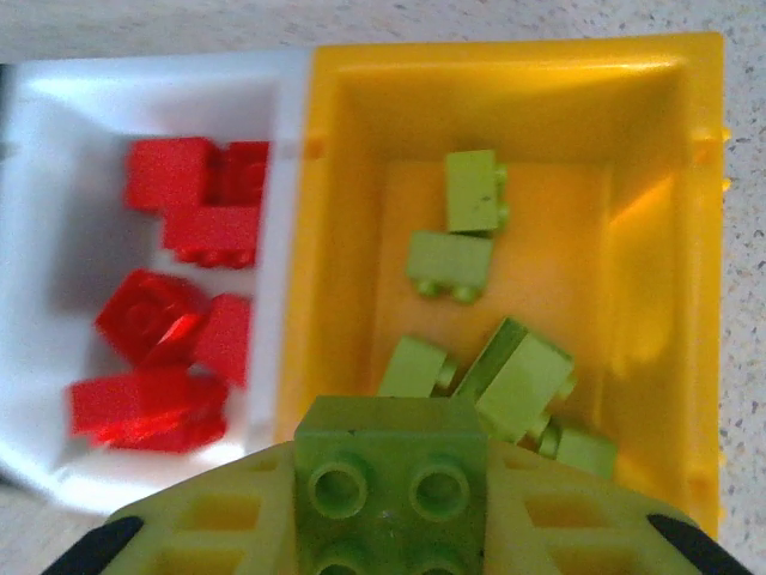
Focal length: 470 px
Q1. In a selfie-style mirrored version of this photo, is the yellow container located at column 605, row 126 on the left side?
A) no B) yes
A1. B

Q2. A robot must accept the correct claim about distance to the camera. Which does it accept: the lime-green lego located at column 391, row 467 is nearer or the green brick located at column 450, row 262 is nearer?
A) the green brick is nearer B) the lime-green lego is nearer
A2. B

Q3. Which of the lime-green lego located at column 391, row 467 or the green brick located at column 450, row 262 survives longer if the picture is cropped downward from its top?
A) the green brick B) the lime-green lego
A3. B

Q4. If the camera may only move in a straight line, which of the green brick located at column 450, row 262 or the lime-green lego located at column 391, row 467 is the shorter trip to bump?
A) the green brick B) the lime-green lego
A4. B

